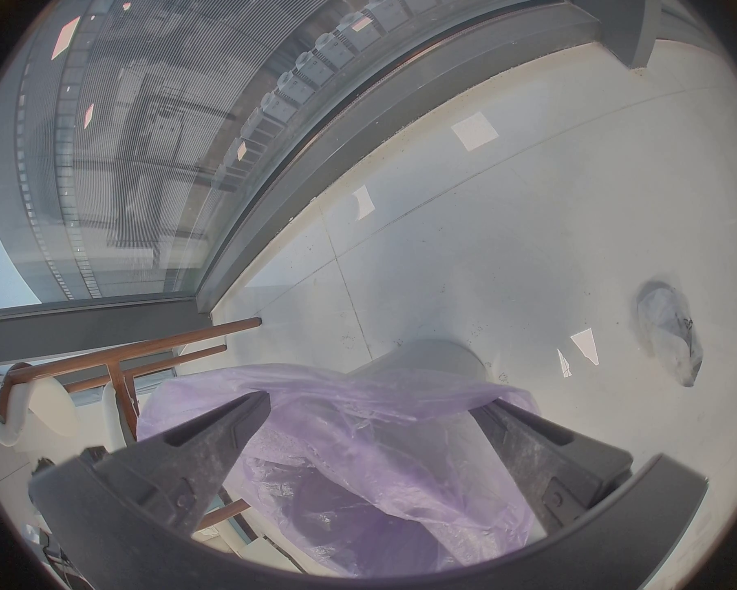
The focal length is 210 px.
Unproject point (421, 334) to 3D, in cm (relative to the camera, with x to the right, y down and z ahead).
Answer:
(7.9, 5.9, 30.8)

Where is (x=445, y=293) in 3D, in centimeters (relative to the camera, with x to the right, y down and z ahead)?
(10.8, -0.3, 28.7)

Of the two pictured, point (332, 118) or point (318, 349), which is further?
point (318, 349)

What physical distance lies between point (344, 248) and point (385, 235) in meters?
0.082

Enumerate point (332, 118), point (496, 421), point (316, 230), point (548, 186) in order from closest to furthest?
point (496, 421), point (548, 186), point (332, 118), point (316, 230)

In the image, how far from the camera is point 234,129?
256 millimetres

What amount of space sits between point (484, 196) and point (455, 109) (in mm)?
143

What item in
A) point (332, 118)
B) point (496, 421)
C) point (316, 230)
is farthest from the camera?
point (316, 230)

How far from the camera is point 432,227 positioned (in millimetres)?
283

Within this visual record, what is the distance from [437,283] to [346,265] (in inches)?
6.23

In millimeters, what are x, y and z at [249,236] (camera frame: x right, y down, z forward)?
(-274, -134, 440)

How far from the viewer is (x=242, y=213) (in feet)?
1.443

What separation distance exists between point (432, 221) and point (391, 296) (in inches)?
4.95

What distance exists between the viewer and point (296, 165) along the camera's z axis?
1.100 feet

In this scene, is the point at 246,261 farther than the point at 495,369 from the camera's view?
Yes

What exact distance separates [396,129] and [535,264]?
0.282 metres

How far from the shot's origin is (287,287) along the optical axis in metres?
0.456

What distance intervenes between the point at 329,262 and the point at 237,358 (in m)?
0.559

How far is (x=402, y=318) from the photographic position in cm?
32.0

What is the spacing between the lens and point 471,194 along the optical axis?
0.823ft

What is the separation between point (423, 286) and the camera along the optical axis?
0.985 feet

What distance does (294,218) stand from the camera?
0.425m
